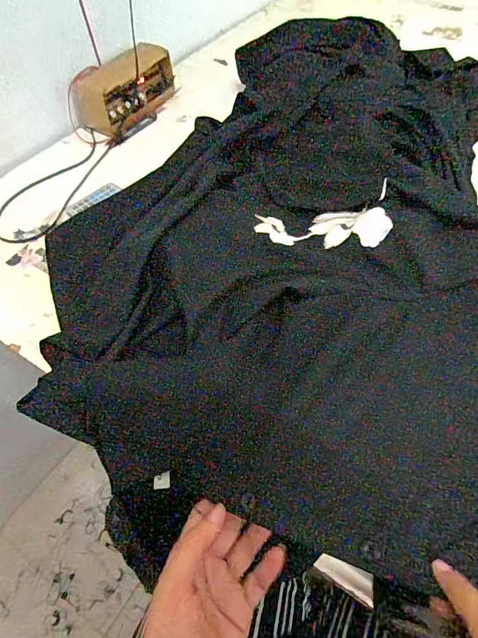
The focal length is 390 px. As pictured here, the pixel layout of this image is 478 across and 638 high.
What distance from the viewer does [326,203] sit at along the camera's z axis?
1.538 ft

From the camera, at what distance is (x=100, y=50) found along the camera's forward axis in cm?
67.6

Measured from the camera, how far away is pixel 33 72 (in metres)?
0.619

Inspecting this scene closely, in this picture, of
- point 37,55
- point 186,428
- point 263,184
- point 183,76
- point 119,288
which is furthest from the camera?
point 183,76

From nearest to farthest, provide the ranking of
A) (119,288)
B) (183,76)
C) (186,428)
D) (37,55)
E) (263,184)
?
(186,428)
(119,288)
(263,184)
(37,55)
(183,76)

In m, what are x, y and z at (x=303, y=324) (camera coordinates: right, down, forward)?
(0.068, 0.006, 0.411)

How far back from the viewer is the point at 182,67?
0.807 metres

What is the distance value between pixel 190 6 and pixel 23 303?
2.851 feet

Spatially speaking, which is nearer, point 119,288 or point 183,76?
point 119,288

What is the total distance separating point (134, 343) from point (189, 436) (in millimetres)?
109

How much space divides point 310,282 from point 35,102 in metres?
0.561

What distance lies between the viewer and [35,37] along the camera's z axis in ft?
1.959

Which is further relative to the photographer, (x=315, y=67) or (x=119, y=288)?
(x=315, y=67)

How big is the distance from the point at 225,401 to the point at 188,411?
3.8cm

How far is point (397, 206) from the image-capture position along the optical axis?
0.424m

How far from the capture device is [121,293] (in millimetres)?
419

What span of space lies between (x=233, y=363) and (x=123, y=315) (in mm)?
125

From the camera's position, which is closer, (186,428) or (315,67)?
(186,428)

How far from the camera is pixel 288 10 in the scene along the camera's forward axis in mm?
981

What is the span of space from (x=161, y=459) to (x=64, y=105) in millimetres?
632

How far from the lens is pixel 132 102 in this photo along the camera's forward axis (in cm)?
68.2

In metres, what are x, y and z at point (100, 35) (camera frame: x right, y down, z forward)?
(-0.234, -0.480, 0.665)

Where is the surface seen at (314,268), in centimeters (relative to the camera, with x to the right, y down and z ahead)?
(8.1, -5.5, 42.4)
